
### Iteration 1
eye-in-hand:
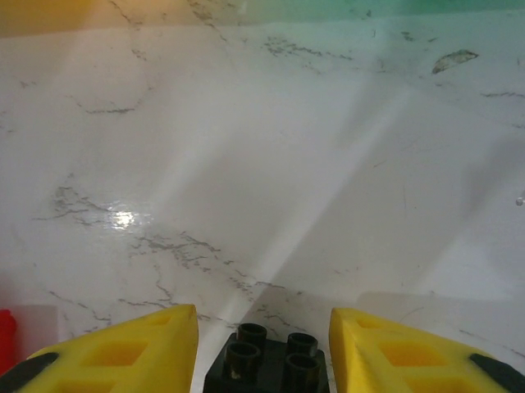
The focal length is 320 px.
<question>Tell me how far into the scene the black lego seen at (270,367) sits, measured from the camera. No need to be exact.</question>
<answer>Around 91 mm.</answer>
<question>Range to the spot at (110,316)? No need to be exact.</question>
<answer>Close to 116 mm.</answer>
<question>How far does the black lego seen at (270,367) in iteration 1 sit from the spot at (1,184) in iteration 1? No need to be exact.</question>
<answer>Approximately 122 mm.</answer>
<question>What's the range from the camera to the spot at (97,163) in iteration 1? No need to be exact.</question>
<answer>The depth is 120 mm.</answer>

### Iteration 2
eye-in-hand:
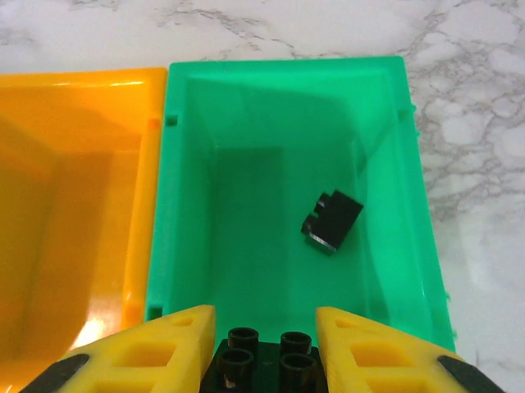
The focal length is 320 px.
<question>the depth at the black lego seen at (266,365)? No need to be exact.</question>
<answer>It's roughly 92 mm from the lens.</answer>
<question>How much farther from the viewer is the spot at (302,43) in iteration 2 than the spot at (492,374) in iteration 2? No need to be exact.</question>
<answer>78 mm farther.</answer>

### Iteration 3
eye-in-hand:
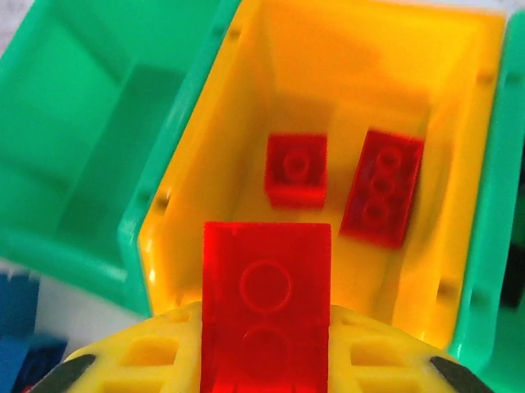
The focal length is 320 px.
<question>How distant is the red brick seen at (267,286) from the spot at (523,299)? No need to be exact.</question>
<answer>Approximately 171 mm.</answer>
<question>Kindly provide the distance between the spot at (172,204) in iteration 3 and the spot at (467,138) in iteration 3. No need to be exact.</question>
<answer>Estimated: 122 mm.</answer>
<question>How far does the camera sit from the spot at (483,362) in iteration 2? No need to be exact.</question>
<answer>The spot at (483,362) in iteration 2 sits about 188 mm away.</answer>

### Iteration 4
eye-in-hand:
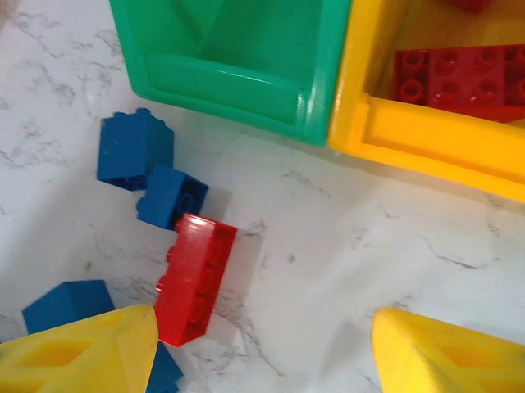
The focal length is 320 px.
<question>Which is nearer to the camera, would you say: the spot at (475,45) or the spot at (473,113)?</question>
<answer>The spot at (473,113) is nearer the lens.</answer>

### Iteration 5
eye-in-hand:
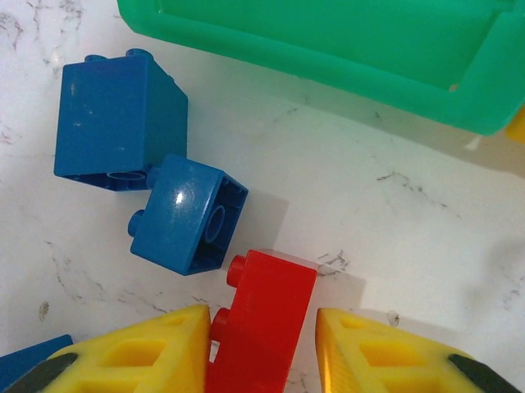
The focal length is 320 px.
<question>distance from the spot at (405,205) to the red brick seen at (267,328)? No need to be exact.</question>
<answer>Just about 62 mm.</answer>
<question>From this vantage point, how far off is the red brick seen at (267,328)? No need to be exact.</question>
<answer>Close to 89 mm.</answer>
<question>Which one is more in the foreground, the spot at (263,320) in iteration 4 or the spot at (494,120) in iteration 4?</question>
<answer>The spot at (494,120) in iteration 4 is nearer.</answer>
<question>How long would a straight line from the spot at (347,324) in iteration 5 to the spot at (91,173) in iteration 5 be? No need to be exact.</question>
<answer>~87 mm</answer>
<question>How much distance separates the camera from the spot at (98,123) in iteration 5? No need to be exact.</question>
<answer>102 mm.</answer>
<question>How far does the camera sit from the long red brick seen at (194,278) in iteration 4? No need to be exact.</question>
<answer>That's 157 mm.</answer>
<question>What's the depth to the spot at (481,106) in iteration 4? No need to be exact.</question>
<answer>About 144 mm.</answer>
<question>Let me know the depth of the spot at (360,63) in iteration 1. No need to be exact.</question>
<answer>I'd say 109 mm.</answer>
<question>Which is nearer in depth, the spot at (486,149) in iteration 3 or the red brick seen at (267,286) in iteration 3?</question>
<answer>Should be the red brick seen at (267,286) in iteration 3.</answer>
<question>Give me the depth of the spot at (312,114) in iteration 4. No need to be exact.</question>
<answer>147 mm, roughly.</answer>
